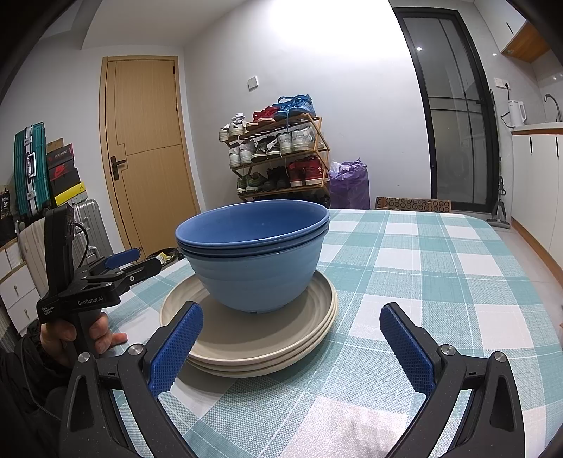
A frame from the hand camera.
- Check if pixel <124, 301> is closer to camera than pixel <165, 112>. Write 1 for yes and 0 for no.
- 1
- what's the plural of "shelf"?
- shelves
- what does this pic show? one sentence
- A home interior with blue bowls stacked on plates on a checked tablecloth, with grippers in the foreground and a shoe rack against the back wall.
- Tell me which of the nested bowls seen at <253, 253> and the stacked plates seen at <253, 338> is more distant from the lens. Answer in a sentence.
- That's the stacked plates.
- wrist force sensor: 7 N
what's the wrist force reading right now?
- 7 N
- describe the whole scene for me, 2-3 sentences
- Nested blue bowls sit on a stack of pale plates, on a table with a teal and white checked cloth. A hand at the left holds a black gripper device, and blue-padded gripper fingers show at the bottom edge. Behind the table are a full shoe rack, a wooden door, a dark-framed glass door and some white cabinets.
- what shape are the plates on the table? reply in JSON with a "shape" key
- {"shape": "round"}
